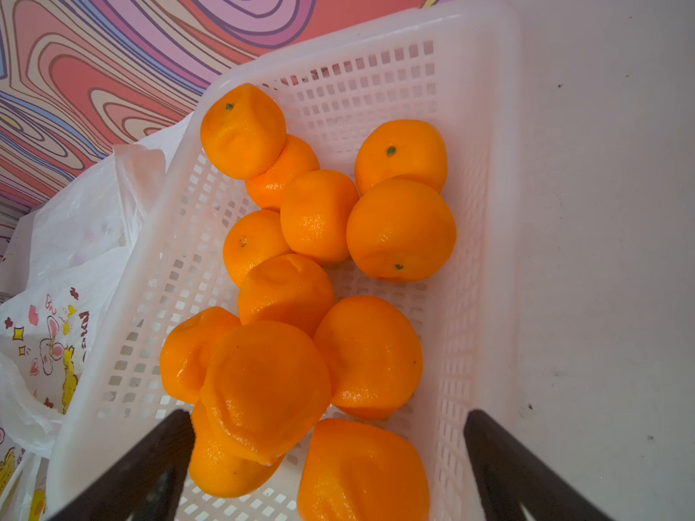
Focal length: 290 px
Would you say the white basket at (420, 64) is less than 38 centimetres from the gripper's fingertips?
1) No 2) Yes
=> 2
